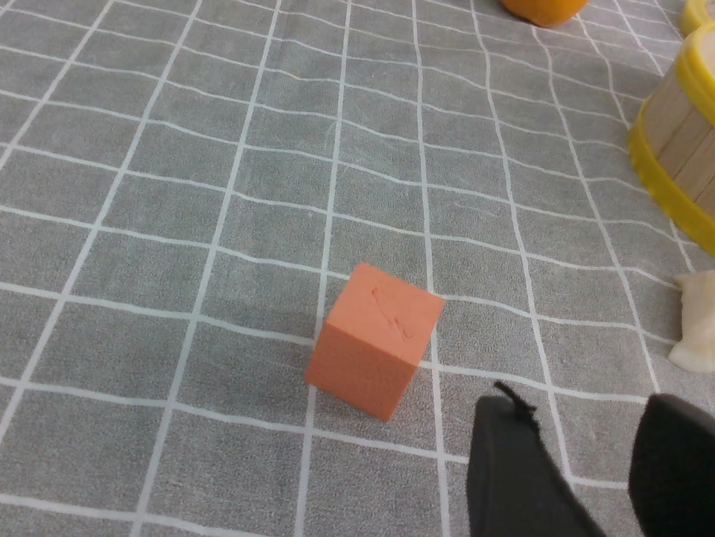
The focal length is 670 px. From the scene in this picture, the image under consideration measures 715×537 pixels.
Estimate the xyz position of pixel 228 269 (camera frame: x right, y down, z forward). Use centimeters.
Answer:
(-5.4, 0.0, 27.7)

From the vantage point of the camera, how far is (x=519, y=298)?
0.313 m

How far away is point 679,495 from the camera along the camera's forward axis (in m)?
0.102

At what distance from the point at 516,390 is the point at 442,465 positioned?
5.1 cm

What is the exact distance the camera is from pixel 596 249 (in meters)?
0.354

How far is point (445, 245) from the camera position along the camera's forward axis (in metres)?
0.324

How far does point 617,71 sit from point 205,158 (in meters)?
0.337

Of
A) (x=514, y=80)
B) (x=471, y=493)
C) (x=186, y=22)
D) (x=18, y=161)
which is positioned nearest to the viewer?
(x=471, y=493)

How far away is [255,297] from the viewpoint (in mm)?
270

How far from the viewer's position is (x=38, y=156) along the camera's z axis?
0.965 feet

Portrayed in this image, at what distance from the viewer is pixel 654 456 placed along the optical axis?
0.108 m

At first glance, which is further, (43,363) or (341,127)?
(341,127)

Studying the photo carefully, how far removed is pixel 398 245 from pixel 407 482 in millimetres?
119

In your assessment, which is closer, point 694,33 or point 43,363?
point 43,363

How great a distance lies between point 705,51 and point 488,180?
0.640 ft

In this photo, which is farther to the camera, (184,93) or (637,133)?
(637,133)

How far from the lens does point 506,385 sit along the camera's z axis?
272mm

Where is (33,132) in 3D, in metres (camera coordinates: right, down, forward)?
(-0.149, -0.063, 0.304)

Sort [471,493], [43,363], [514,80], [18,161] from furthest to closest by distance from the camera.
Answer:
1. [514,80]
2. [18,161]
3. [43,363]
4. [471,493]

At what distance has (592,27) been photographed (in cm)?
55.5

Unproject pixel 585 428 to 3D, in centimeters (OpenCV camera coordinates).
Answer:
(8.9, 6.3, 27.0)

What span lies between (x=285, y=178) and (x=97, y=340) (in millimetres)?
128

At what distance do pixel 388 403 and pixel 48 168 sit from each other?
0.593ft
